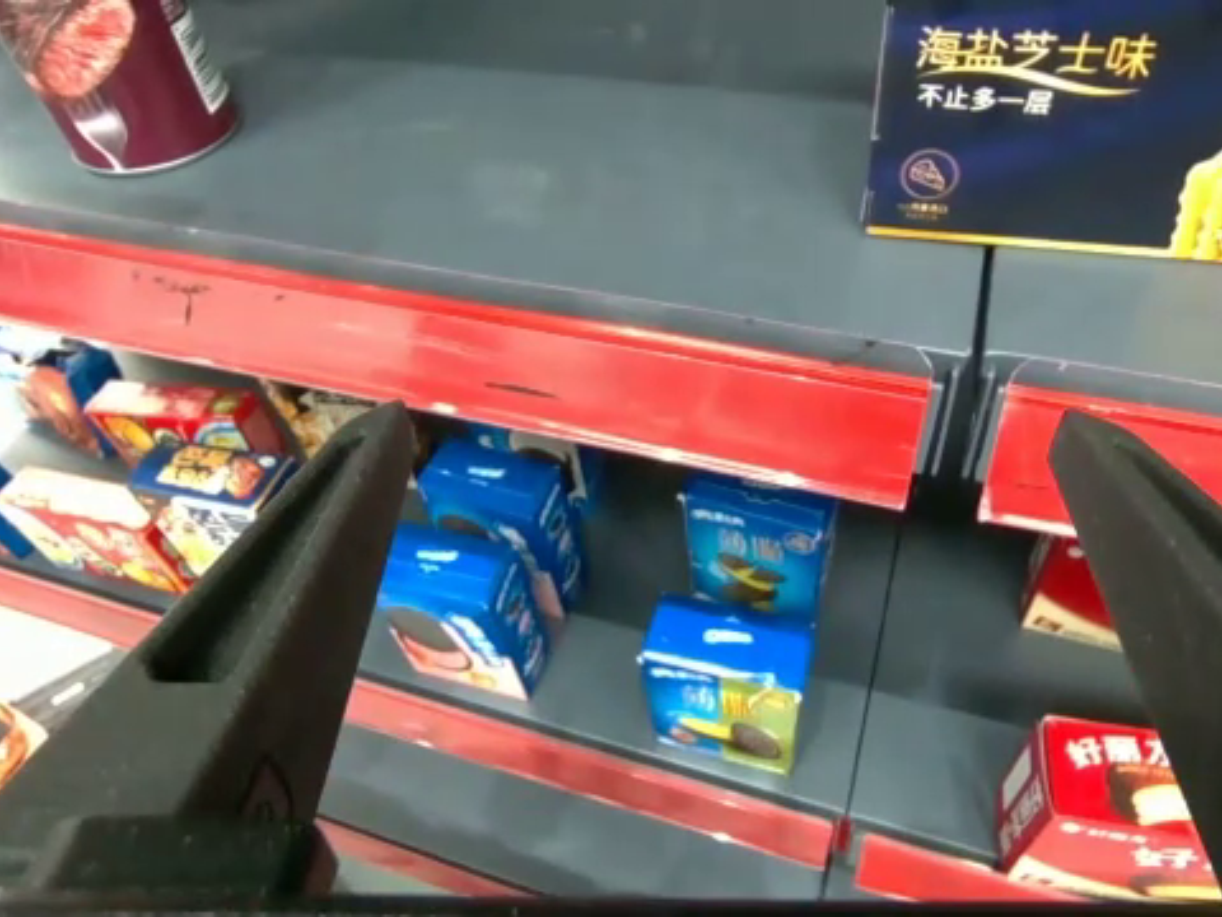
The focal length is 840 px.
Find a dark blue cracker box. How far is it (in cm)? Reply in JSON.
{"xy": [724, 661], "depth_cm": 48.6}
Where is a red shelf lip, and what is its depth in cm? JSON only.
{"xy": [780, 419], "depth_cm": 25.9}
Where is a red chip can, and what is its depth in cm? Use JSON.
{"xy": [126, 77], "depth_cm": 30.9}
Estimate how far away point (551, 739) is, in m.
0.590
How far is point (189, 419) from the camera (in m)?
0.691
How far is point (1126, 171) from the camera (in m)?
0.247
